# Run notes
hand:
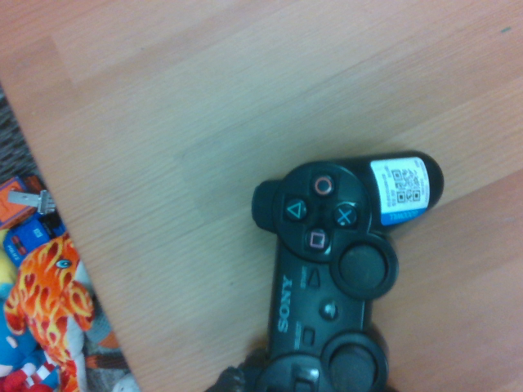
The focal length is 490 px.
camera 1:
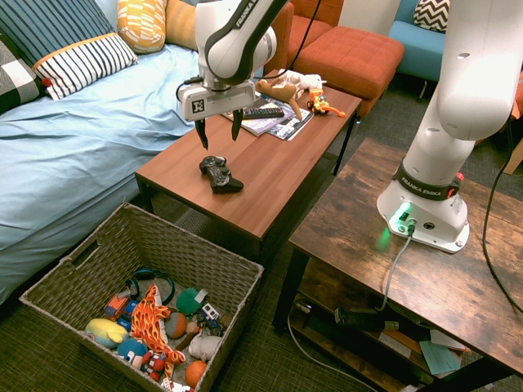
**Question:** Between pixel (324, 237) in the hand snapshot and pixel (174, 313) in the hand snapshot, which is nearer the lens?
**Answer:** Pretty sure it's pixel (324, 237) in the hand snapshot.

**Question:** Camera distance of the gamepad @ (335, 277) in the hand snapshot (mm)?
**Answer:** The depth is 211 millimeters.

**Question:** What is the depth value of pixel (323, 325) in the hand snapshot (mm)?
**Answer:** Roughly 214 millimeters from the viewpoint.

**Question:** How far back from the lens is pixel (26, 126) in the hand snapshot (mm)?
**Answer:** The depth is 263 millimeters.

